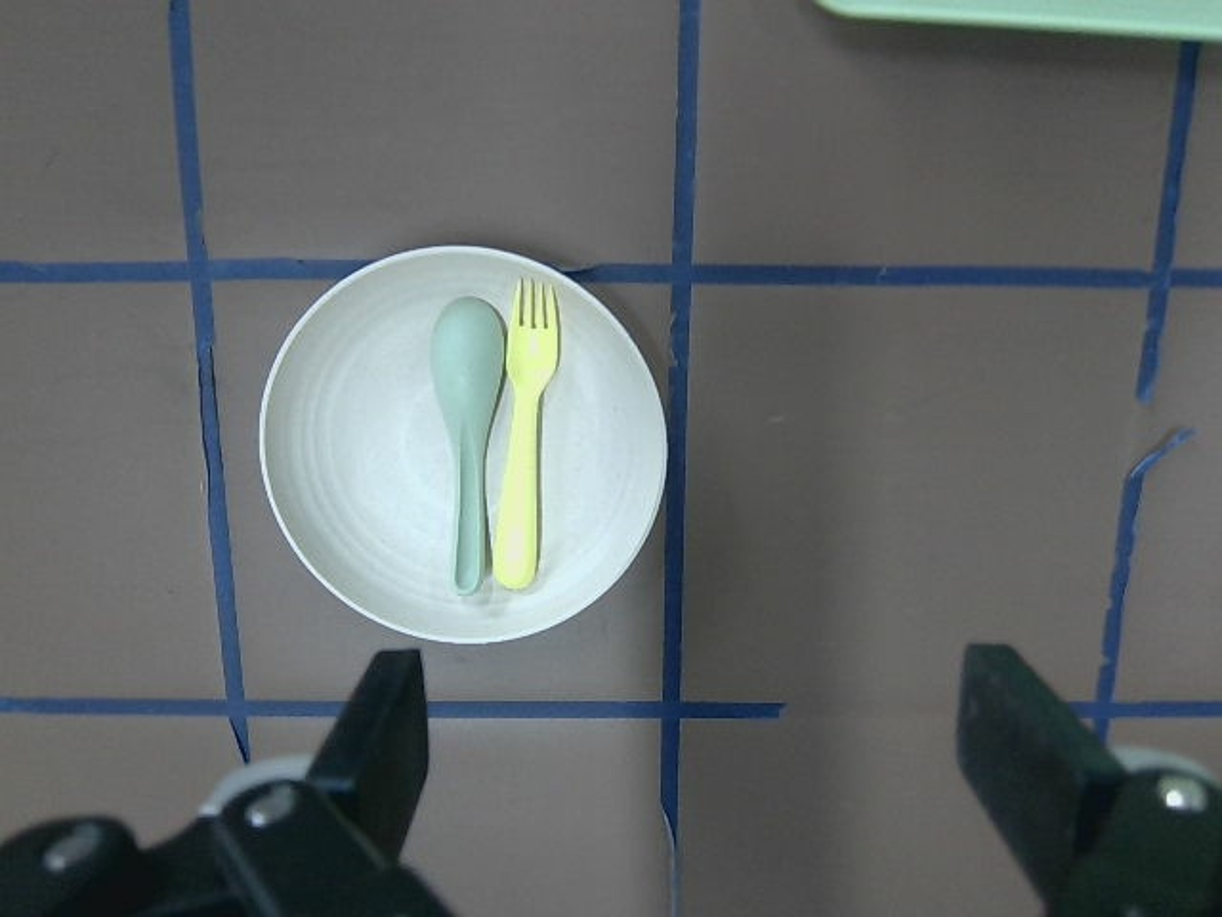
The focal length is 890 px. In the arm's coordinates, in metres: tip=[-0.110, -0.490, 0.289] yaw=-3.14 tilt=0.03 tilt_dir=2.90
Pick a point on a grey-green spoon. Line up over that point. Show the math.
Grey-green spoon: at (468, 333)
Where the gripper would land: (648, 410)
Offset right in the picture ≈ -0.087 m
Offset up in the picture ≈ 0.038 m
Picture right, in the arm's axes = (cos(yaw), sin(yaw)) = (cos(-3.14), sin(-3.14)) = (-1.000, -0.002)
Picture up, in the arm's axes = (-sin(yaw), cos(yaw)) = (0.002, -1.000)
Move = offset right × picture right + offset up × picture up = -0.087 × (-1.000, -0.002) + 0.038 × (0.002, -1.000) = (0.087, -0.038) m
Target = tip + move = (-0.110, -0.490) + (0.087, -0.038) = (-0.023, -0.528) m
Distance to move = √(0.087² + (-0.038)²) = 0.095 m
Lined up before the move (within 0.02 m)? 0.095 ≥ 0.02, so no
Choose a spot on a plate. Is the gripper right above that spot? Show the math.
Plate: at (354, 444)
Where the gripper would land: (648, 410)
Offset right in the picture ≈ -0.150 m
Offset up in the picture ≈ -0.018 m
Picture right, in the arm's axes = (cos(yaw), sin(yaw)) = (cos(-3.14), sin(-3.14)) = (-1.000, -0.002)
Picture up, in the arm's axes = (-sin(yaw), cos(yaw)) = (0.002, -1.000)
Move = offset right × picture right + offset up × picture up = -0.150 × (-1.000, -0.002) + (-0.018) × (0.002, -1.000) = (0.150, 0.018) m
Target = tip + move = (-0.110, -0.490) + (0.150, 0.018) = (0.040, -0.472) m
Distance to move = √(0.150² + 0.018²) = 0.151 m
Lined up (within 0.02 m)? 0.151 ≥ 0.02, so no
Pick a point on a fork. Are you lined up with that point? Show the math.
Fork: at (531, 352)
Where the gripper would land: (648, 410)
Offset right in the picture ≈ -0.056 m
Offset up in the picture ≈ 0.029 m
Picture right, in the arm's axes = (cos(yaw), sin(yaw)) = (cos(-3.14), sin(-3.14)) = (-1.000, -0.002)
Picture up, in the arm's axes = (-sin(yaw), cos(yaw)) = (0.002, -1.000)
Move = offset right × picture right + offset up × picture up = -0.056 × (-1.000, -0.002) + 0.029 × (0.002, -1.000) = (0.056, -0.029) m
Target = tip + move = (-0.110, -0.490) + (0.056, -0.029) = (-0.054, -0.519) m
Distance to move = √(0.056² + (-0.029)²) = 0.063 m
Lined up (within 0.02 m)? 0.063 ≥ 0.02, so no
